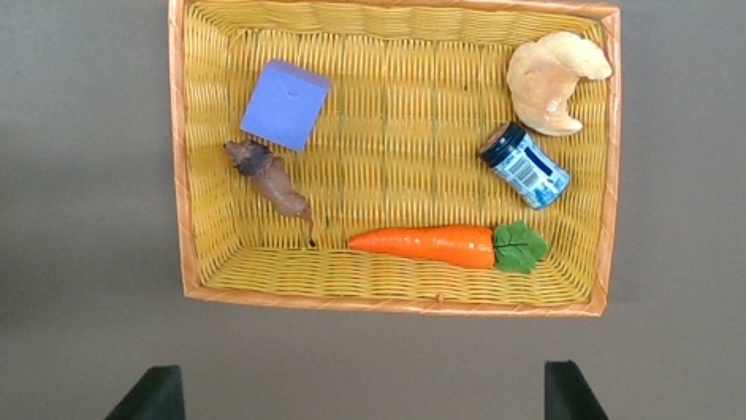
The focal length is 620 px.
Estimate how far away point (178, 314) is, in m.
0.628
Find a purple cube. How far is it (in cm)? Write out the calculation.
Location: (289, 94)
Edge pixels: (270, 141), (300, 68)
Apparent size = √((300 − 270)² + (141 − 68)²) = 79 px
Physical size ≈ 7.0 cm
Distance = focal length × physical size / apparent size = 620 × 7.0 / 79 = 54.9 cm
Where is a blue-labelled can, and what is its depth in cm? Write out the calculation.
Location: (510, 152)
Edge pixels: (492, 134), (556, 198)
Apparent size = √((556 − 492)² + (198 − 134)²) = 91 px
Physical size ≈ 8.4 cm
Distance = focal length × physical size / apparent size = 620 × 8.4 / 91 = 57.2 cm
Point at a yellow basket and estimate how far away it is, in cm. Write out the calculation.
Location: (412, 62)
Edge pixels: (174, 143), (617, 162)
Apparent size = √((617 − 174)² + (162 − 143)²) = 443 px
Physical size ≈ 39.2 cm
Distance = focal length × physical size / apparent size = 620 × 39.2 / 443 = 54.9 cm
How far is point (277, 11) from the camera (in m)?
0.540
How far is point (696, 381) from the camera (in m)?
0.637
